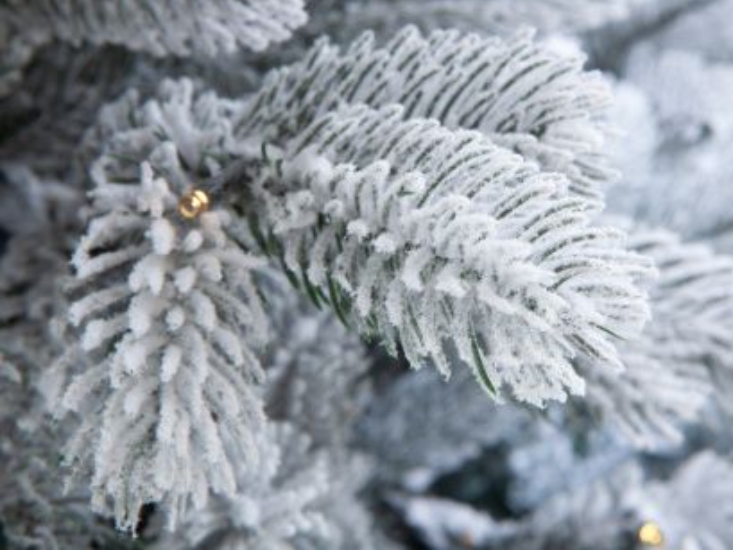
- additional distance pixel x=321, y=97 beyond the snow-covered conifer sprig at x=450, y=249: 65 mm
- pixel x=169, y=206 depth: 286 mm
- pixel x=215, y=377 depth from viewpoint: 267 mm
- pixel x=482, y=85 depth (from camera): 296 mm
